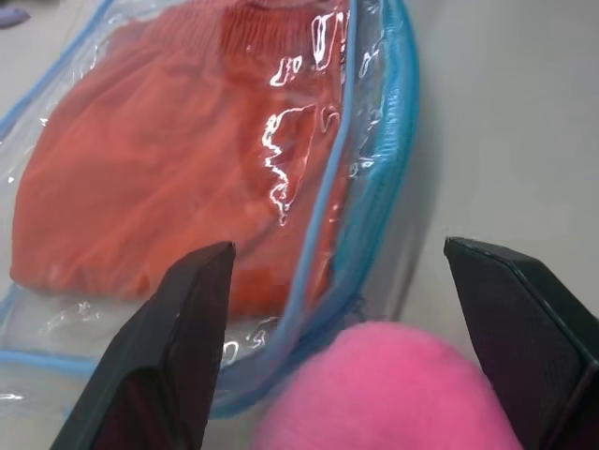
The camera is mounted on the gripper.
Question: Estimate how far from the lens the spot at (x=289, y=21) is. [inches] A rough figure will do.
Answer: 7 in.

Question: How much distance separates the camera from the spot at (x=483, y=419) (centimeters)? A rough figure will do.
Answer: 7 cm.

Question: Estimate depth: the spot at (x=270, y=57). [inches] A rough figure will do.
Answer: 7 in.

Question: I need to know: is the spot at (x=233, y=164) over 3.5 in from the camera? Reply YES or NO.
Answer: YES.

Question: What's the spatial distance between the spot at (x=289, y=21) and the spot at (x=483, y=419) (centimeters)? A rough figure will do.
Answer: 17 cm.

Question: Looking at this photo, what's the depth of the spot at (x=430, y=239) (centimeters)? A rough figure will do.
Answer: 14 cm.

